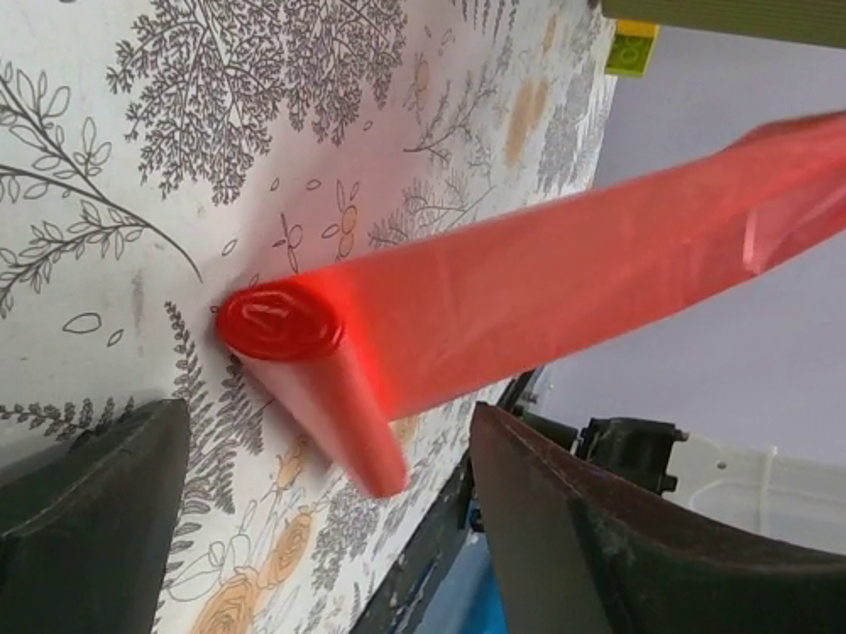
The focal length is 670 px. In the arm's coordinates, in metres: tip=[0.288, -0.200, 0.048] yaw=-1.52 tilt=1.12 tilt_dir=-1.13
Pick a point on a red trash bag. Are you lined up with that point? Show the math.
Red trash bag: at (368, 340)
Spot straight below the gripper: (210, 379)
Error right in the picture: about 0.025 m
Error up in the picture: about 0.006 m
Picture right, in the arm's axes = (cos(yaw), sin(yaw)) = (cos(-1.52), sin(-1.52)) = (0.051, -0.999)
Picture up, in the arm's axes = (-sin(yaw), cos(yaw)) = (0.999, 0.051)
Move = error right * picture right + error up * picture up = 0.025 * (0.051, -0.999) + 0.006 * (0.999, 0.051) = (0.007, -0.025) m
New position = tip + move = (0.288, -0.200) + (0.007, -0.025) = (0.295, -0.225) m
Distance to move = sqrt(0.007^2 + (-0.025)^2) = 0.026 m
Lined up (within 0.02 m)? 0.026 >= 0.02, so no
